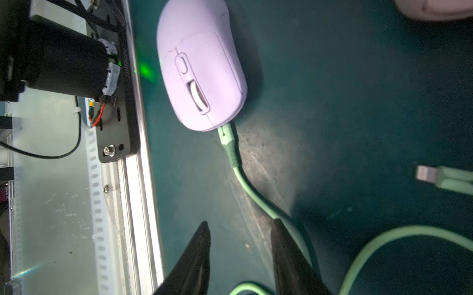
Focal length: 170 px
1. Right or left: which way to slide the gripper toward the lilac mouse?
left
2. Up or down from the gripper's aim in the wrist cam: how far to the lilac mouse? Use cm.
up: 7.8 centimeters
3. How far is it, along the gripper's heading, from the fingertips to the lilac mouse? Use cm.
5.7 centimeters
